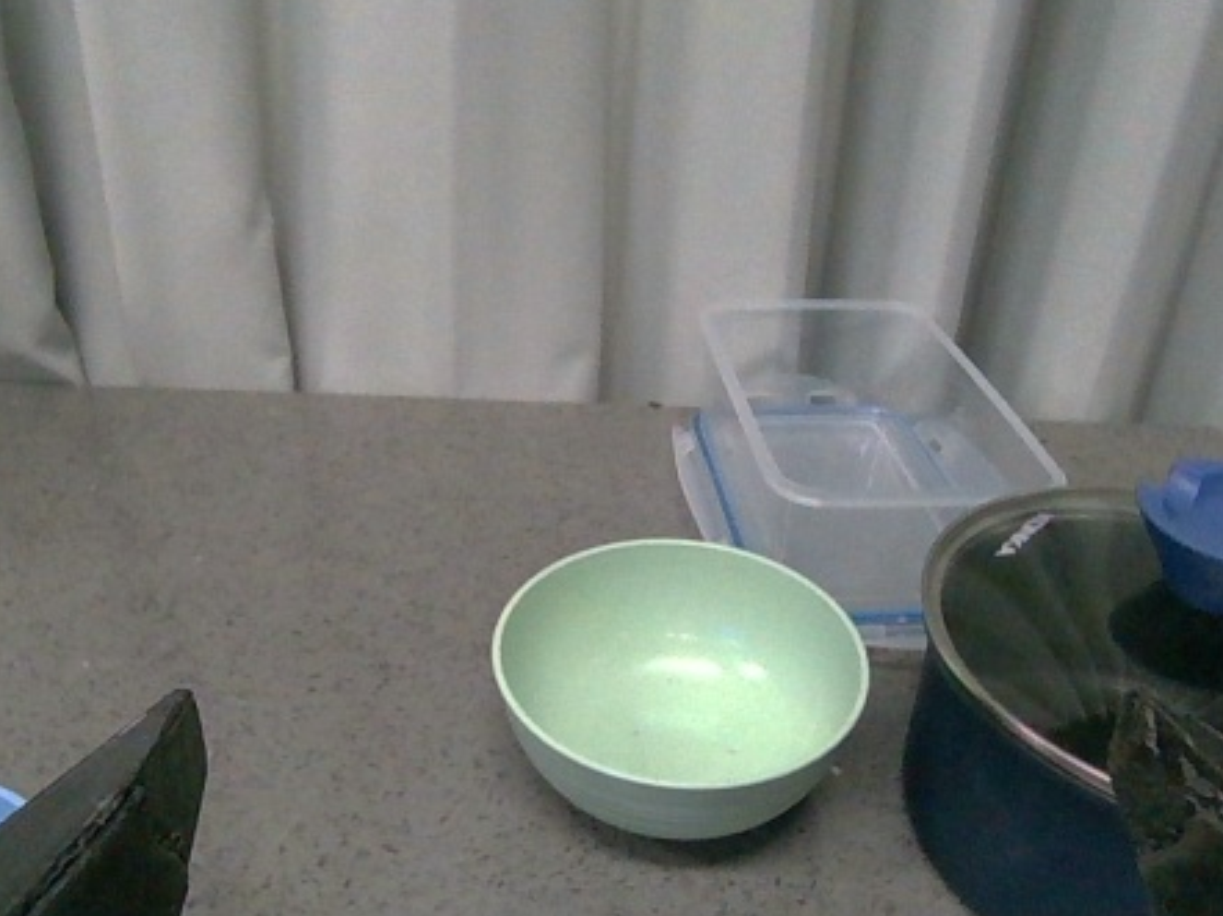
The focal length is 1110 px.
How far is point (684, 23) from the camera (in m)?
0.586
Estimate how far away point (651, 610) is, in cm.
45.4
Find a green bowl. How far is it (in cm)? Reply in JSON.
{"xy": [684, 679], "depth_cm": 44.9}
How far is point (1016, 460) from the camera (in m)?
0.518
